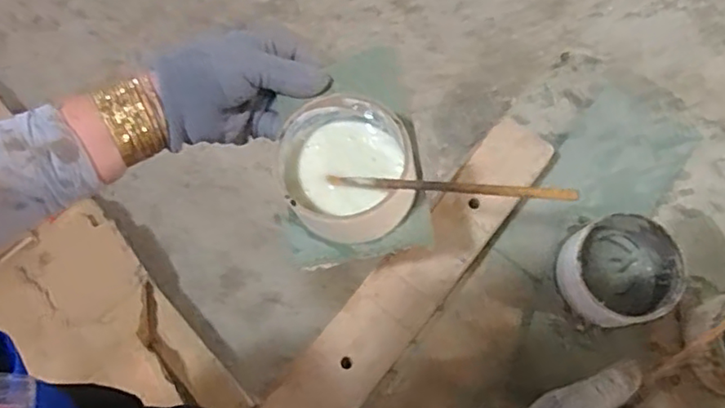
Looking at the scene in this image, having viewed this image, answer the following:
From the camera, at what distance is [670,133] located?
54.2 centimetres

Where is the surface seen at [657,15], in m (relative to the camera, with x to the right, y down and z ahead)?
(0.748, -0.479, 1.528)

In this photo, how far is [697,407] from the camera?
1.540 ft

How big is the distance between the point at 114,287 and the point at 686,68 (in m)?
1.389

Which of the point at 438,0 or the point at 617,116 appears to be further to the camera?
the point at 438,0

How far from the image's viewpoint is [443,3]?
154.9 centimetres

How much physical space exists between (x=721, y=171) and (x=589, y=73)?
0.144 metres

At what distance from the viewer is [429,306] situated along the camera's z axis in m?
0.465

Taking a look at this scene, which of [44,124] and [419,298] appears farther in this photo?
[419,298]

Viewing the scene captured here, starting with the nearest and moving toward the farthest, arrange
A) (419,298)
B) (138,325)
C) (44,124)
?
1. (44,124)
2. (419,298)
3. (138,325)

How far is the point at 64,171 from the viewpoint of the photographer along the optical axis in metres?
0.384

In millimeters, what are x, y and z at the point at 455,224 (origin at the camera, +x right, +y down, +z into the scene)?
(74, 17, 483)

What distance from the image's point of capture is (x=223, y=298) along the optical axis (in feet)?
4.299

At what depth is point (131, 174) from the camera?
1377 mm

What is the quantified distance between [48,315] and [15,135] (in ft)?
3.151

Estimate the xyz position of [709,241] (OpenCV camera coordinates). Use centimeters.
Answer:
(29.1, 3.1, 50.6)

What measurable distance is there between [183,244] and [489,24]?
92.4 cm

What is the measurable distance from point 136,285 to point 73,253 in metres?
0.165

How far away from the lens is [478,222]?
47.7 centimetres

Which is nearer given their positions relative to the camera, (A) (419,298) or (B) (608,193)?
(A) (419,298)

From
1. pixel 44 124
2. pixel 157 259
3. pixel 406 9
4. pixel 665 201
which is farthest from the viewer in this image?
pixel 406 9

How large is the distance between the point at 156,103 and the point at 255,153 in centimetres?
98.6

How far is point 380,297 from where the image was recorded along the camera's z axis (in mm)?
468
